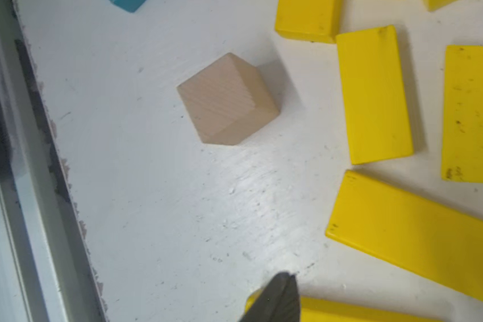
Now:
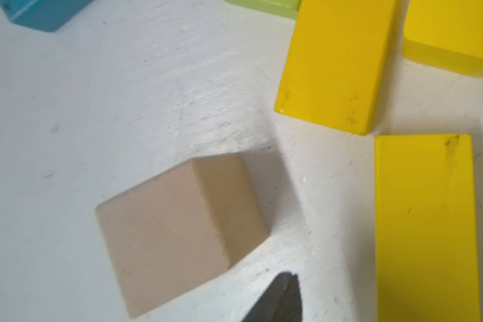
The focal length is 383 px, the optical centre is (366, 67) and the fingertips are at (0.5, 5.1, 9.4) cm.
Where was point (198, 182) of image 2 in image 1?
[233, 64]
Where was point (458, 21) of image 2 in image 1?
out of view
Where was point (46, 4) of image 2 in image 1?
out of view
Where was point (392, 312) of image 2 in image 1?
[356, 134]
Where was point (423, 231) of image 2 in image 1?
[369, 86]
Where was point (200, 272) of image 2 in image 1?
[240, 111]
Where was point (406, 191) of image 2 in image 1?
[357, 63]
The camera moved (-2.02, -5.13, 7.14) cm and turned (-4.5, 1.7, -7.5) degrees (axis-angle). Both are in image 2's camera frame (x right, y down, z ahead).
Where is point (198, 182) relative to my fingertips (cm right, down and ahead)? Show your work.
Match in image 1: (233, 64)
Lens distortion: small
With the camera's turn undone = (233, 64) rotated by (4.5, -1.7, 7.5) degrees = (223, 15)
Disparity in y = 15 − 182 = -167 px
Pixels from centre = 15 − 67 = -52 px
Depth = (focal length × move down − pixels from centre × move ahead) ÷ disparity = (383 × (-5.13) − (-52) × 7.14) ÷ (-167) = (-1964.79 − (-371.28)) ÷ (-167) = -1593.51 ÷ (-167) = 9.5 cm
Right of the camera ≈ -4.2 cm
Down from the camera ≈ 2.7 cm
Offset = (right, down, depth) − fingertips = (-4.2, 2.7, 9.5) − (0.5, 5.1, 9.4) = (-4.7, -2.4, 0.1) cm
Between the fingers? no
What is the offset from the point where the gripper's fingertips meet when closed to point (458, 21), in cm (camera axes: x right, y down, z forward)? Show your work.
Match in image 1: out of view, so can't triangulate
Depth by eye ≈ 11.0 cm
Right of the camera = (x − centre x) × depth ÷ focal length = (458 − 366) × 11.0 ÷ 383 = 2.6 cm
Down from the camera = (y − centre y) × depth ÷ focal length = (21 − 67) × 11.0 ÷ 383 = -1.3 cm
Offset = (right, down, depth) − fingertips = (2.6, -1.3, 11.0) − (0.5, 5.1, 9.4) = (2.1, -6.4, 1.6) cm
Between the fingers? no
